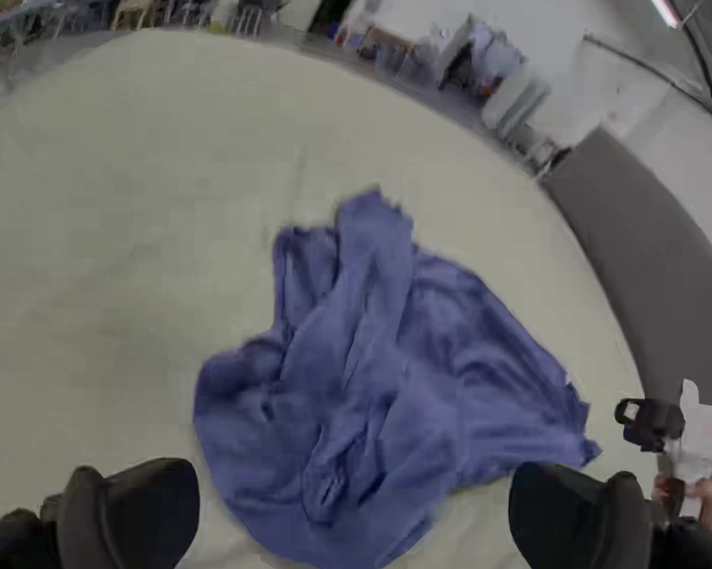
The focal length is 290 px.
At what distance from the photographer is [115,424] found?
0.133 meters

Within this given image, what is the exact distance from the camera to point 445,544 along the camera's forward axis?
17.3 cm

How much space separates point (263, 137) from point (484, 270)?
0.405m

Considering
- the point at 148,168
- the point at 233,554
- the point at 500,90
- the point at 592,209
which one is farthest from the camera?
the point at 500,90

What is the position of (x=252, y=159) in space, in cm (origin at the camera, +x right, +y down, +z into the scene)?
(-13.3, -16.7, 34.7)

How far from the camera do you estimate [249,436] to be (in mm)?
174

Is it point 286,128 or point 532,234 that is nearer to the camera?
point 286,128

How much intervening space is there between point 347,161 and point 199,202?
25.7 cm

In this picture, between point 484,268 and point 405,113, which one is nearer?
point 484,268

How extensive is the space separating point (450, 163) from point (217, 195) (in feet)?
2.050

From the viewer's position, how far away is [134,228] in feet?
0.718

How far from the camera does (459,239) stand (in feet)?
1.544

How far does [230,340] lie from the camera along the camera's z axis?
208 millimetres

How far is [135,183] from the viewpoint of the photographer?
0.246 meters

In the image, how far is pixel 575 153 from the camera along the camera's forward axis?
3.558 ft

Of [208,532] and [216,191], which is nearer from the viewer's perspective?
[208,532]

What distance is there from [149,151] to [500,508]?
57.1 cm

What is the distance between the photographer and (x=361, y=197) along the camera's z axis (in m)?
0.383

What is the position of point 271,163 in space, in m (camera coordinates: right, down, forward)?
(-0.111, -0.164, 0.358)

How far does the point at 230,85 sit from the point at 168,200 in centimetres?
38.7

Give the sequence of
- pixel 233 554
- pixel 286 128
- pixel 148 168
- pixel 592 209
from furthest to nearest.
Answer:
pixel 592 209, pixel 286 128, pixel 148 168, pixel 233 554

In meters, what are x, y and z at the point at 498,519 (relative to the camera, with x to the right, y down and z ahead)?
(0.148, 0.234, 0.203)

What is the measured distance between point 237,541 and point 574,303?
2.811 feet
